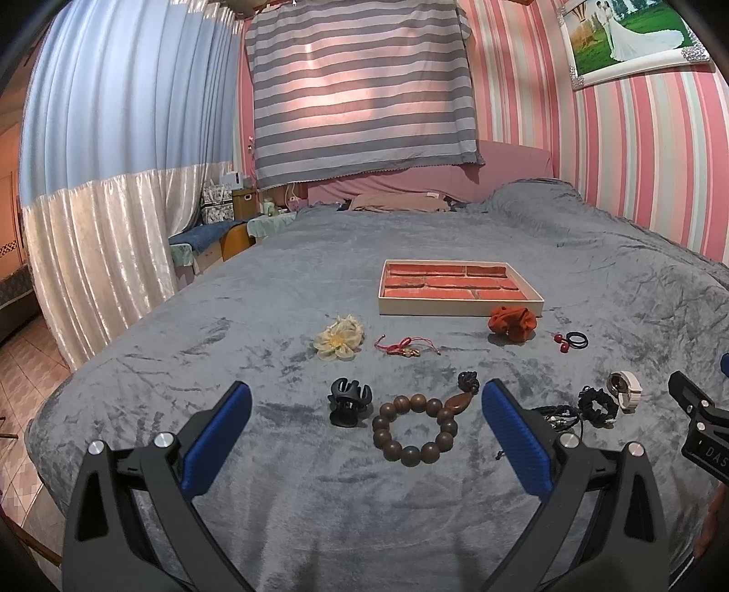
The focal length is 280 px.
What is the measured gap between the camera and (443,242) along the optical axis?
101.3 cm

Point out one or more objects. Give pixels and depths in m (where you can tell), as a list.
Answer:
- brick-patterned tray (460, 308): 0.499 m
- cream flower clip (340, 337): 0.423 m
- bedside cabinet (228, 237): 1.931 m
- curtain (100, 228)
- red string bracelet (406, 346)
- wooden bead bracelet (417, 428)

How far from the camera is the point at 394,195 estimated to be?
1.93 meters

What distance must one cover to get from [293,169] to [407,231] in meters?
1.30

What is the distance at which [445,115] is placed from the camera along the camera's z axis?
1.70 m

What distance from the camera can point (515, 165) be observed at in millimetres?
1792

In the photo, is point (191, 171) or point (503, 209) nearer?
point (503, 209)

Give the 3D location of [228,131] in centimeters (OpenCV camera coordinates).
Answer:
(-124.1, -151.1, 199.2)

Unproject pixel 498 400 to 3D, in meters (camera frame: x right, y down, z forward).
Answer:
(0.051, 0.039, 0.094)

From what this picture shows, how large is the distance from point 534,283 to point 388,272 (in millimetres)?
395

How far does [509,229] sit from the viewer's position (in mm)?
1251

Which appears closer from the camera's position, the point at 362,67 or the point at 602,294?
the point at 602,294

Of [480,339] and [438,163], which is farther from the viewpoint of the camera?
[438,163]

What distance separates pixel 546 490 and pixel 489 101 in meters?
2.52

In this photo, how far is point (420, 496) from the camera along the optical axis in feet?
0.67

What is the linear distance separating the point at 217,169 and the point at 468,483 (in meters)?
2.65

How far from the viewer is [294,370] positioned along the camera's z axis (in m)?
0.38

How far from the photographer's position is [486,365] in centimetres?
36.5
